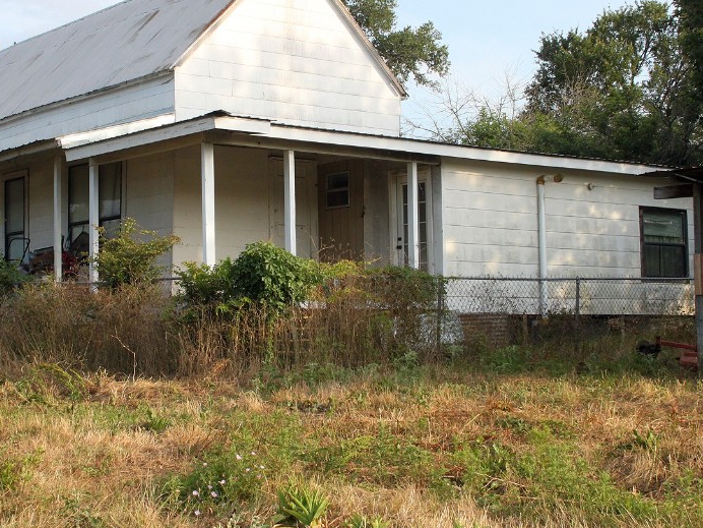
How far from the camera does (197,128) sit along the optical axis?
46.2 feet

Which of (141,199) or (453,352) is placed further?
(141,199)

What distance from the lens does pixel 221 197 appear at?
17325 millimetres

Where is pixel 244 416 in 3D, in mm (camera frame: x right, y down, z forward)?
(-928, 1317, 9528)

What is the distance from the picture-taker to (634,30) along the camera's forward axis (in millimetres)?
45649

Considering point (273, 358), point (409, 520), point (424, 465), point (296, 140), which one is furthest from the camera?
point (296, 140)

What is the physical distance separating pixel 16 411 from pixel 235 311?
10.8 ft

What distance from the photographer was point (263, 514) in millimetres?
6926

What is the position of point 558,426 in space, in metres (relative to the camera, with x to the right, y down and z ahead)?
(1.66, 1.31, 9.07)

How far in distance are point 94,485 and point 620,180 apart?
42.9ft

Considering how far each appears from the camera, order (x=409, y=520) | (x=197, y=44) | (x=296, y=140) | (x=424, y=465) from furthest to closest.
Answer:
(x=197, y=44), (x=296, y=140), (x=424, y=465), (x=409, y=520)

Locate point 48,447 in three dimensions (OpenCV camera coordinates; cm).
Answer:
(-240, 145, 863)

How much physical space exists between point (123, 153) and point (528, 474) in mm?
10112

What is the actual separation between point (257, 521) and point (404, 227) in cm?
1120

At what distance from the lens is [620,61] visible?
42.7m

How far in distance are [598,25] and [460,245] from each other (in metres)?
31.6

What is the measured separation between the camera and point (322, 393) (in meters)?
10.9

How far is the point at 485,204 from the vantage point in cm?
1714

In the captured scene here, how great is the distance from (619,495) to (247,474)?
2.39 m

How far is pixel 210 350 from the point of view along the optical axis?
491 inches

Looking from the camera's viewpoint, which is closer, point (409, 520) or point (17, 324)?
point (409, 520)

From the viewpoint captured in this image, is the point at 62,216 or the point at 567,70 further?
the point at 567,70

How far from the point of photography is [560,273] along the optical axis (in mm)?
17976
